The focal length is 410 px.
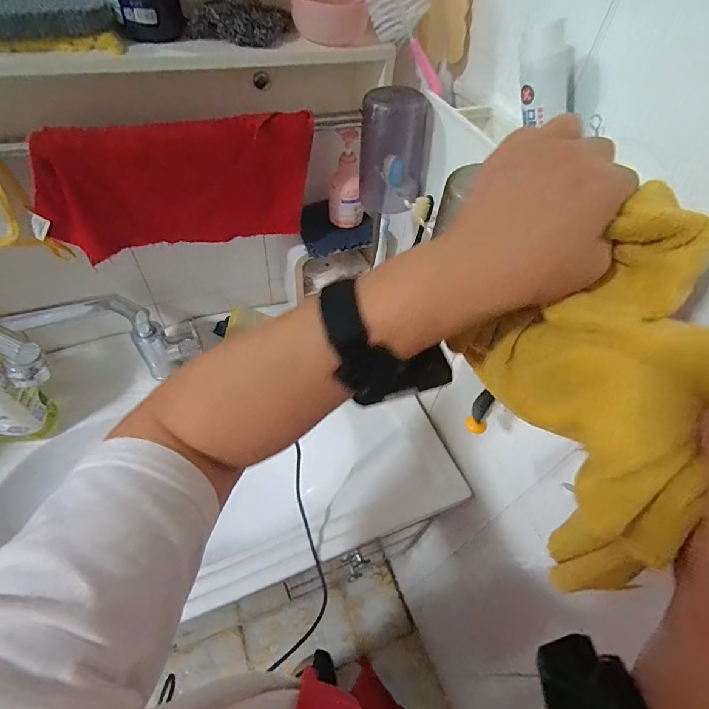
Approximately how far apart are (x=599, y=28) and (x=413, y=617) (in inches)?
53.20

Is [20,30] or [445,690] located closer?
[20,30]

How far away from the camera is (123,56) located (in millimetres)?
375

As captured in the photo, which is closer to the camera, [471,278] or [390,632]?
[471,278]

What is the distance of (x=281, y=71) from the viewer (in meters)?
0.495

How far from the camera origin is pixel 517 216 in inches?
7.98

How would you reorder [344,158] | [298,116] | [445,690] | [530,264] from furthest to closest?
[445,690] → [344,158] → [298,116] → [530,264]

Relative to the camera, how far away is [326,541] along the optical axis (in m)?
0.586

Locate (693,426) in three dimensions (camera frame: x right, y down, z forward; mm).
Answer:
(142, 30, 171)

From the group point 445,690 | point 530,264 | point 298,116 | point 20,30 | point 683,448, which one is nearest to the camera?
point 683,448

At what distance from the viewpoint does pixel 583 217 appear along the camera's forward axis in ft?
0.635

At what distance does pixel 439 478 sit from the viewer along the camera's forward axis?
64.4 cm

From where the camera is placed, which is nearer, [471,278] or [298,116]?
[471,278]

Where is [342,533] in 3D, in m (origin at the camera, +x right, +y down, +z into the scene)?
(-0.018, 0.261, 0.598)

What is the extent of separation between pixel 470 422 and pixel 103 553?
1.138ft

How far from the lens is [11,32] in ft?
1.115

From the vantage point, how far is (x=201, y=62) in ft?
1.270

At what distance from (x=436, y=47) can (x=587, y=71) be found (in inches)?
6.62

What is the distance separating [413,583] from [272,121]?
4.078 feet

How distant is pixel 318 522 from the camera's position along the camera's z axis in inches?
24.05

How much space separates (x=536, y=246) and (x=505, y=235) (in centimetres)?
1.6

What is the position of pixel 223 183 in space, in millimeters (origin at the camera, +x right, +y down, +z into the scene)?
(-166, -215, 516)
